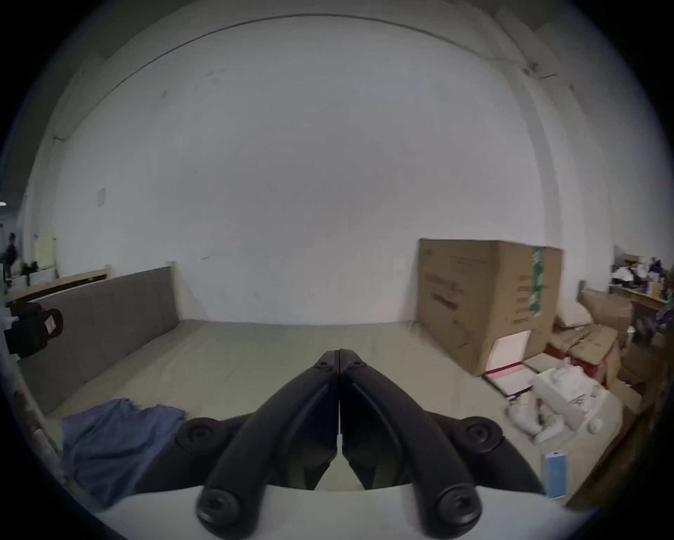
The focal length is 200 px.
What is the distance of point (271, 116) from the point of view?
92.5 cm

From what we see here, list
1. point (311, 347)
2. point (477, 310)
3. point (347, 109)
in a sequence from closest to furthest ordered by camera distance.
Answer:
1. point (477, 310)
2. point (311, 347)
3. point (347, 109)

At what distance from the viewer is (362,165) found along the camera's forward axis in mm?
1010

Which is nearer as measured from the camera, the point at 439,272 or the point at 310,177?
the point at 439,272

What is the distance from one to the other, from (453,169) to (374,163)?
0.542 m

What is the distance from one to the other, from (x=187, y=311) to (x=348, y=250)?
111.1 cm

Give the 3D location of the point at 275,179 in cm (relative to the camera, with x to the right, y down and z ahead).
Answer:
(-33.6, -49.7, 99.2)

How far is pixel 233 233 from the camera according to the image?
1.015 m

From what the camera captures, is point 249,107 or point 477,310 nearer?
point 477,310

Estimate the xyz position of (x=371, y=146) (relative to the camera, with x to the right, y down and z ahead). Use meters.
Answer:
(0.197, -0.707, 0.993)

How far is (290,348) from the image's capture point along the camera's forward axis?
825 mm

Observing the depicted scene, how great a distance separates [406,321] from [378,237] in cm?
53.1

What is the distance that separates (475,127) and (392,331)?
1565 millimetres

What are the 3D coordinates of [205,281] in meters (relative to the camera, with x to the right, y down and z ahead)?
(-0.793, 0.067, 1.040)

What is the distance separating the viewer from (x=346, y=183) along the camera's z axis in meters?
1.022

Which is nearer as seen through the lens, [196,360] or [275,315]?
[196,360]

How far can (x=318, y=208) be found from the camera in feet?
3.389

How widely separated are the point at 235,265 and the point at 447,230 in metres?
1.282

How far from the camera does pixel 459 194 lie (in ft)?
3.489

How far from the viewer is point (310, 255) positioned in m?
1.066

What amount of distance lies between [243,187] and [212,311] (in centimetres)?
76.8

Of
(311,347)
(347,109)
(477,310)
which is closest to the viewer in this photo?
(477,310)

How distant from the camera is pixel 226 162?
94.7 centimetres
